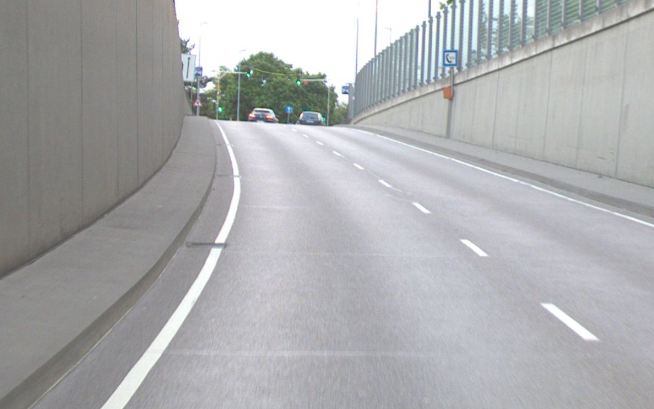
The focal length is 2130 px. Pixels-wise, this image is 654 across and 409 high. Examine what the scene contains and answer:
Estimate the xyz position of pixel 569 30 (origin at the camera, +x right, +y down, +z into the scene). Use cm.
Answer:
(654, -464, 5702)

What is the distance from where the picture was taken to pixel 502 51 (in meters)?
69.2

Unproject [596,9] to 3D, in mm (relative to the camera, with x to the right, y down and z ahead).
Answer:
(6677, -4789, 52429)

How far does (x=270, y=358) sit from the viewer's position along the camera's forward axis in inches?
573

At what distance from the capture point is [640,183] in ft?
143

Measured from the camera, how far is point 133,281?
61.3ft

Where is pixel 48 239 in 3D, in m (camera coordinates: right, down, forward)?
(-2.54, 0.32, 19.58)

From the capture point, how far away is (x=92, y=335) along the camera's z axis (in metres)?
14.3

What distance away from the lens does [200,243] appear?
84.5ft

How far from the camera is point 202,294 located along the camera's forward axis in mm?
19248

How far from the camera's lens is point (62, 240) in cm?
2061

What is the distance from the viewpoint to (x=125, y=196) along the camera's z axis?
27481mm
